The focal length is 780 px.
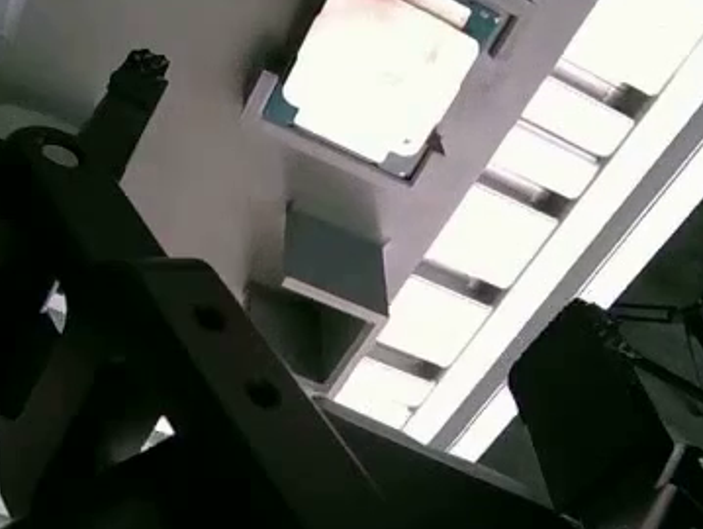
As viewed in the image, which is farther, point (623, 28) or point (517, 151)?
point (517, 151)

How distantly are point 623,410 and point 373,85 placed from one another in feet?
0.381

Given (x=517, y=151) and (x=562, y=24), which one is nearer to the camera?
(x=562, y=24)

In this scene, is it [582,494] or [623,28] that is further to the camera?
[623,28]

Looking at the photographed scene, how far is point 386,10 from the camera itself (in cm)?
19.8

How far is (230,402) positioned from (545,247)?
0.684 feet

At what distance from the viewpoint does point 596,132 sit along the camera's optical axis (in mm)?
244

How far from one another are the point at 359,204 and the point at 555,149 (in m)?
0.063

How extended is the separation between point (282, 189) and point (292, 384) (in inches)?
6.62

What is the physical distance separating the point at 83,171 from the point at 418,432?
0.760ft

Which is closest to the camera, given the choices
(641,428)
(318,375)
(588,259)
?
(641,428)

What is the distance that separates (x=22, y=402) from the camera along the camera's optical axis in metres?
0.104

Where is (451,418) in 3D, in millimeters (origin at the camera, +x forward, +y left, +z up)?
(309, -39, -60)

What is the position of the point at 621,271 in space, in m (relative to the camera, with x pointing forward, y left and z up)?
(0.273, -0.093, -0.002)

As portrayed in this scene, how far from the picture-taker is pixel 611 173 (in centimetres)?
25.2

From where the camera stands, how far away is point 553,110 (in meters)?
0.239

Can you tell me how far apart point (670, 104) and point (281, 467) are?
209 mm

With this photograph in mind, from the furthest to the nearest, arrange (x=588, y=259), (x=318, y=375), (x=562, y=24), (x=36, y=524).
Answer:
(x=588, y=259) → (x=318, y=375) → (x=562, y=24) → (x=36, y=524)

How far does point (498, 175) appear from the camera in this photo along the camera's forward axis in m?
0.252

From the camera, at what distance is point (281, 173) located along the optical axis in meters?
0.241

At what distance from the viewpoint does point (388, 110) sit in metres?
0.213

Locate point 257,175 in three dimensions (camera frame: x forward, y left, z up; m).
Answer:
(0.241, 0.029, 0.028)

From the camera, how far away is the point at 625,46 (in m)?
0.228
